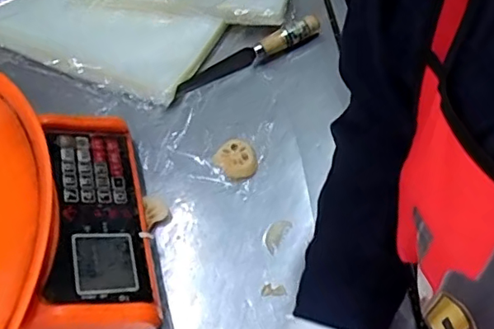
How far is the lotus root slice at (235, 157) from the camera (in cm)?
60.7
